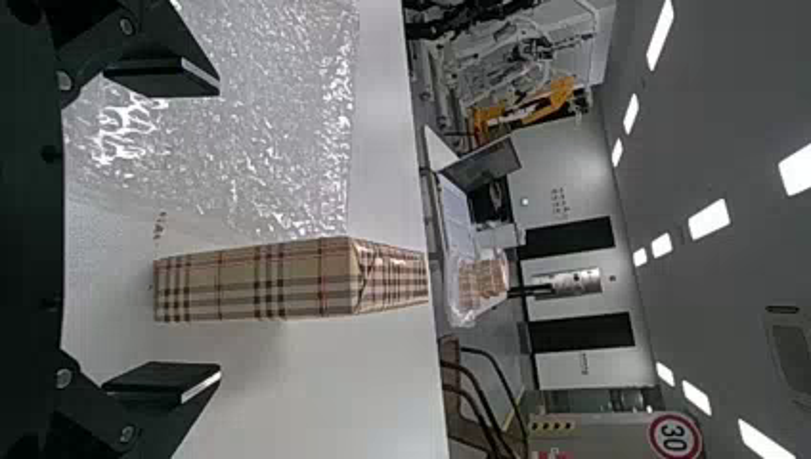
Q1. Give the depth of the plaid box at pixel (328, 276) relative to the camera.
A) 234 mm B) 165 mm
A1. B

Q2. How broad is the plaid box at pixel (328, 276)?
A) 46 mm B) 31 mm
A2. B

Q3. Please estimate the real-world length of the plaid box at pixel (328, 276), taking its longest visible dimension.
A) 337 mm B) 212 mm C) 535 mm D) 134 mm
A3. D

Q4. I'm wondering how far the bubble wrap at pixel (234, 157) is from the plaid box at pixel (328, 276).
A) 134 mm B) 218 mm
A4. A

